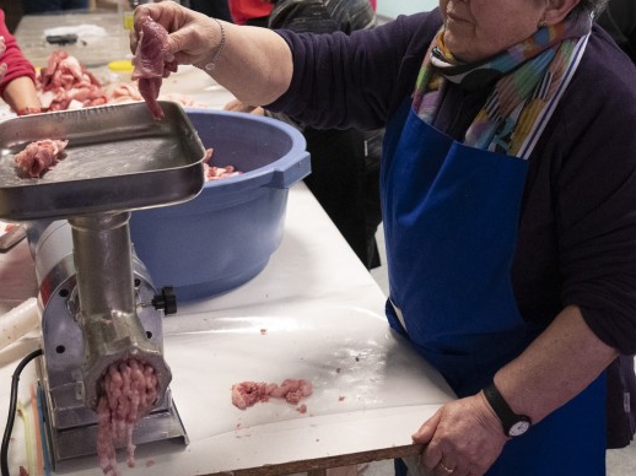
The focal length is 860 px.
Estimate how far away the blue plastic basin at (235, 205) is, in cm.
139.5
